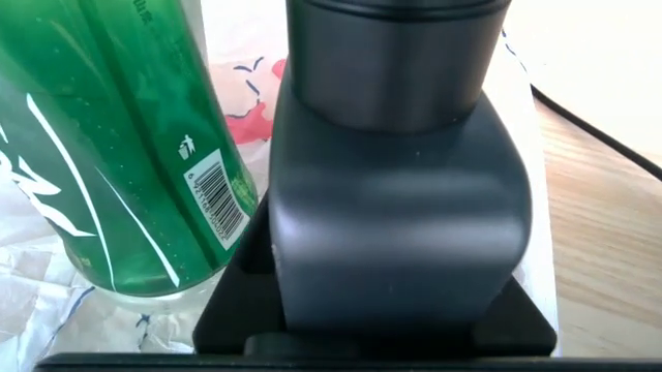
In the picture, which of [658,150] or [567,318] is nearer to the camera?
[567,318]

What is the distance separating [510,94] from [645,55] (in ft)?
0.50

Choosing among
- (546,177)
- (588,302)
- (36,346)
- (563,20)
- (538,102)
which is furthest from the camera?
(563,20)

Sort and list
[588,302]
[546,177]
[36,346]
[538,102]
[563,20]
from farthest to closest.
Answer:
[563,20], [538,102], [546,177], [588,302], [36,346]

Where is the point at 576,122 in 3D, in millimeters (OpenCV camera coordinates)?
(172, -44, 233)

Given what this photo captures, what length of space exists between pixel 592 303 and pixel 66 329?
211 mm

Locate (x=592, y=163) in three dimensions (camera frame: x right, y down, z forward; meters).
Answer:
(0.161, -0.013, 0.205)

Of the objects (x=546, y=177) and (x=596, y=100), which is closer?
(x=546, y=177)

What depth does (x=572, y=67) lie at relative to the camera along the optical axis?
28.0 centimetres

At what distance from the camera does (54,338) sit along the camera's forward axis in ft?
0.39

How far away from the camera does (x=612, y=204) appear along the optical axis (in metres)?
0.18

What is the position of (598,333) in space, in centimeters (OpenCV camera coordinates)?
(11.1, 6.1, 13.8)

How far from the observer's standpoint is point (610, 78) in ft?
0.89

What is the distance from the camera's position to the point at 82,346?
0.12 m

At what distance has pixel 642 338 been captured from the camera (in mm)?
137

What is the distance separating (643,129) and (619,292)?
5.80 inches

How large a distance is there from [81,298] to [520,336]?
14.4 cm

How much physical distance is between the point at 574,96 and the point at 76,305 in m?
0.33

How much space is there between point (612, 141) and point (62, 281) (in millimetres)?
308

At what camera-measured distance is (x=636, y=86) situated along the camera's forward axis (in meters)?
0.26

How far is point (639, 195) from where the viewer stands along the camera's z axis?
0.19m

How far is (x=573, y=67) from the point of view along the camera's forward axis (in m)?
0.28

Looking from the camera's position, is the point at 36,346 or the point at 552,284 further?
the point at 552,284
